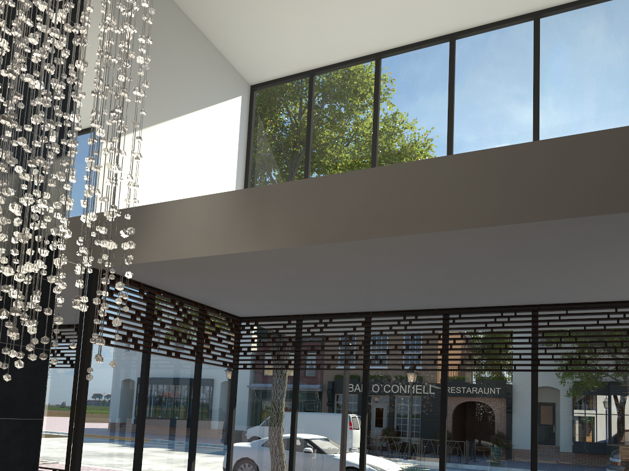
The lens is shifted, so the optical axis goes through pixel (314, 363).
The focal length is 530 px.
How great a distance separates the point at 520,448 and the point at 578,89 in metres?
3.63

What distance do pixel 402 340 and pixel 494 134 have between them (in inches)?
93.7

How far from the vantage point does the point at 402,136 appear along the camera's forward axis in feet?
19.8

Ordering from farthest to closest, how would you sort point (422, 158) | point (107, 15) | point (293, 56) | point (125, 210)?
point (293, 56), point (422, 158), point (125, 210), point (107, 15)

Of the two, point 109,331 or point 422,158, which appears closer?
point 109,331

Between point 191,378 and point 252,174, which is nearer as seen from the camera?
point 191,378

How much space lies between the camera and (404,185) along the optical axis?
11.4 ft

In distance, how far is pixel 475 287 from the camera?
15.3 ft

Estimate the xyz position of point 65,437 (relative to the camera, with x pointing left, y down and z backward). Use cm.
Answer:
(208, 63, -441)

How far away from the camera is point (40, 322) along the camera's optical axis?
4.20 meters

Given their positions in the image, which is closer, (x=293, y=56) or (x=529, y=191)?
(x=529, y=191)

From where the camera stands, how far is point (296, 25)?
5904mm

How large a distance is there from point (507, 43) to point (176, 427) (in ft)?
17.8

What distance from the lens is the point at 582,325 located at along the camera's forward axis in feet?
16.3

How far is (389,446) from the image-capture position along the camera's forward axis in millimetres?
5692

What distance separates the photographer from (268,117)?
688 centimetres

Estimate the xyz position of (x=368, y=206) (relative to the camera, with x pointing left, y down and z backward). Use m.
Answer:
(-0.37, -1.05, -3.56)

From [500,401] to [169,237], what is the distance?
3.48 metres

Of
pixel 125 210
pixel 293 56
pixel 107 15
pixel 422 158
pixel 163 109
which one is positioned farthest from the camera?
pixel 293 56

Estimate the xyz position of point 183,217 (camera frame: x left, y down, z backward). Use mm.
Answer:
(1045, -1164, -4241)

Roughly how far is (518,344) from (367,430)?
5.95 feet

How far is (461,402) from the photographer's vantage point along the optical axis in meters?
5.43

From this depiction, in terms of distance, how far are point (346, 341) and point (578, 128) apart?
3.17m
